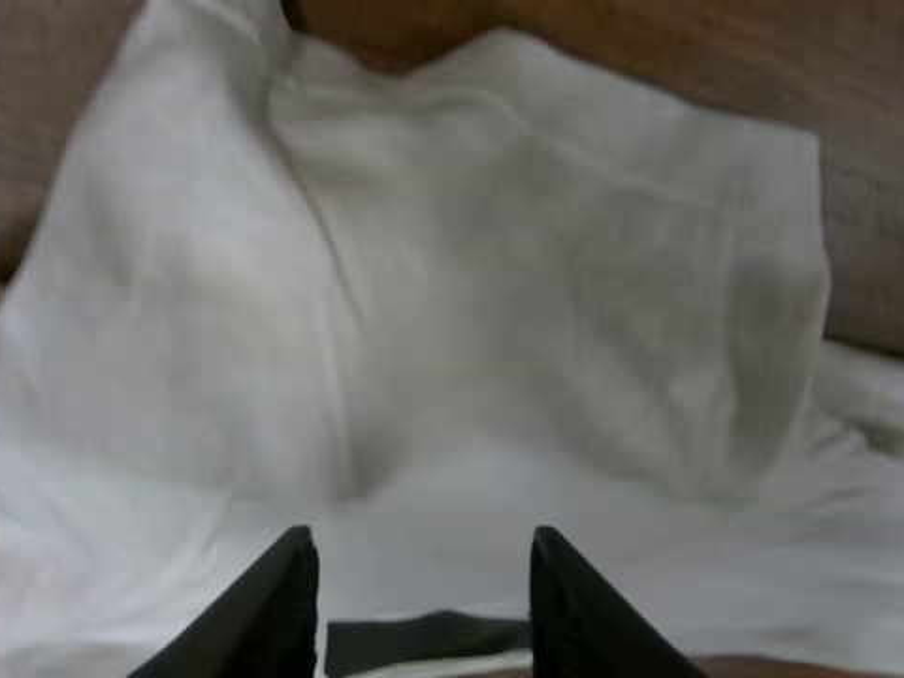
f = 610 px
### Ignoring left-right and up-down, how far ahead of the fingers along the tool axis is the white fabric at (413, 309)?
The white fabric at (413, 309): 0.064 m.

